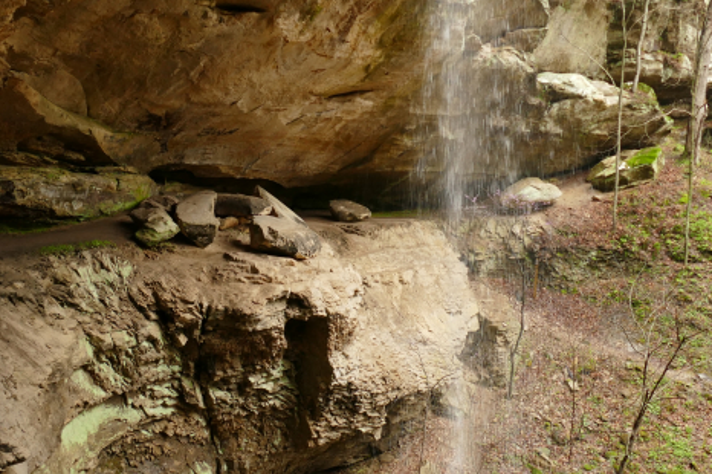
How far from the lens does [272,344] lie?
868cm

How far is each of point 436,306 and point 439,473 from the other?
3.28 m

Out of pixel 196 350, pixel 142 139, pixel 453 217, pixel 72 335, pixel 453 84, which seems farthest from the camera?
pixel 453 217

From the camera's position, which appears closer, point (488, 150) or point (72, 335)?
point (72, 335)

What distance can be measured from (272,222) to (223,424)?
11.3ft

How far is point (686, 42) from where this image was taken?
20051 mm

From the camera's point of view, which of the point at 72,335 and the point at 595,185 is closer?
the point at 72,335

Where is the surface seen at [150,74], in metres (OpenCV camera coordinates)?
(-3.33, -2.61, 9.02)

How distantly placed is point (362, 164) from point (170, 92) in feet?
20.1

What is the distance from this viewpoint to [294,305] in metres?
8.93

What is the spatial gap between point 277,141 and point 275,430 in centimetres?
603

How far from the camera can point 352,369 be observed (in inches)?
368

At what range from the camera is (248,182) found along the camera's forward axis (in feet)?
43.4

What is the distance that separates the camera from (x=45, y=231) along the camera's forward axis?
8.65m

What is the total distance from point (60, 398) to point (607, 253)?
45.3 ft

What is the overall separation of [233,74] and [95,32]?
242 centimetres

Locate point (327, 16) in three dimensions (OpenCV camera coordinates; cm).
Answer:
(-52, -363, 970)

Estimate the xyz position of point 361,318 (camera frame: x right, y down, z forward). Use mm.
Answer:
(57, 1431, 9901)

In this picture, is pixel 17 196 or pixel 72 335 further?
pixel 17 196

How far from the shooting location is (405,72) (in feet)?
39.4

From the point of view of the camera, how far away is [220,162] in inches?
469

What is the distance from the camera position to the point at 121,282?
7623 millimetres

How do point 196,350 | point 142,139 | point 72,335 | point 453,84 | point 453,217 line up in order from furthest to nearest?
point 453,217 → point 453,84 → point 142,139 → point 196,350 → point 72,335
